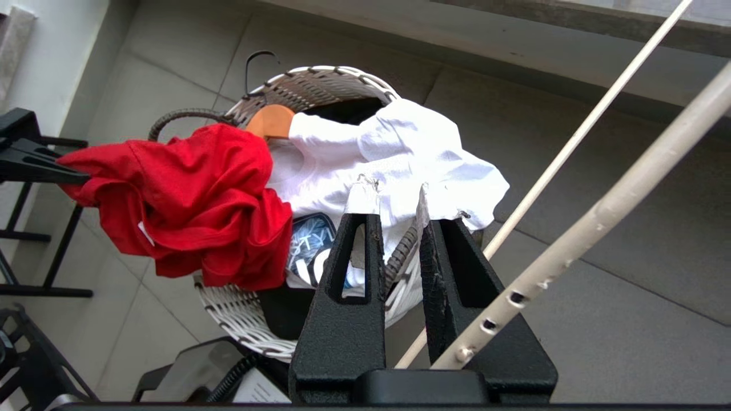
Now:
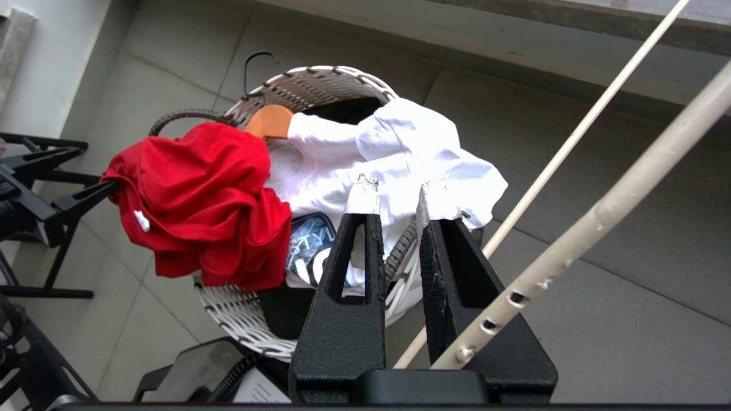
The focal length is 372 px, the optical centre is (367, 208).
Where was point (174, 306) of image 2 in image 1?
[173, 305]
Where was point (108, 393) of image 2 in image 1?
[107, 393]
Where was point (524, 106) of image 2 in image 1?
[525, 107]
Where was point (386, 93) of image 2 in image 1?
[388, 94]
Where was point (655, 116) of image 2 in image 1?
[657, 117]
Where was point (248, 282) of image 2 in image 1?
[249, 283]
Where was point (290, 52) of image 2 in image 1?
[291, 52]
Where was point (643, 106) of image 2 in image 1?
[644, 107]
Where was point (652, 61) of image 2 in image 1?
[654, 63]
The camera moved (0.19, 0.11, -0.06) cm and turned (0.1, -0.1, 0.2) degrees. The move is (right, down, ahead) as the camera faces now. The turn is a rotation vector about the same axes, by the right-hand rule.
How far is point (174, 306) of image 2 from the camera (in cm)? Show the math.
In image 1: (173, 305)
Lens distortion: small
With the camera's turn undone = (173, 305) rotated by (-0.1, 0.1, -0.2) degrees = (174, 306)
Disparity in x = 174 - 174 = 0 px, too small to triangulate
Estimated depth ≈ 101.5 cm
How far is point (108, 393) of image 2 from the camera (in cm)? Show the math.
In image 1: (107, 393)
Lens distortion: small
With the camera's turn undone = (107, 393) rotated by (-0.1, 0.1, -0.2) degrees = (108, 394)
Disparity in y = 394 - 393 = 1 px, too small to triangulate
Estimated depth ≈ 113.9 cm
